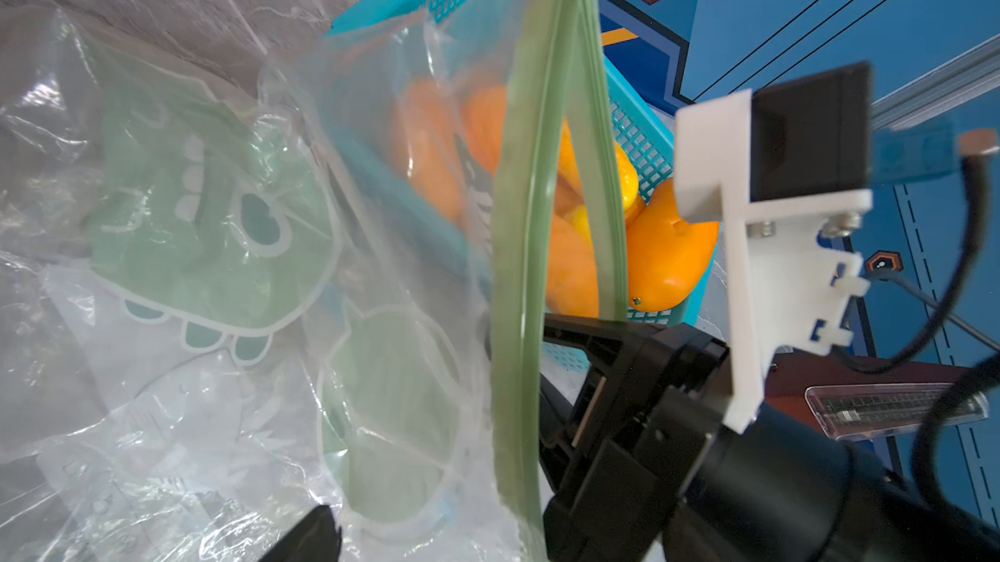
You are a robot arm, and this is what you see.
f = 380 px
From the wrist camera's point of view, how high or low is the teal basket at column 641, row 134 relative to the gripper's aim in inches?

up: 2.6 inches

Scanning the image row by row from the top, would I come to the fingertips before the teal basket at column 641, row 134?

no

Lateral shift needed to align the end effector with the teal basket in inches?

right: 5.9 inches

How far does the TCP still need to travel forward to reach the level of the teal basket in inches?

approx. 14.6 inches

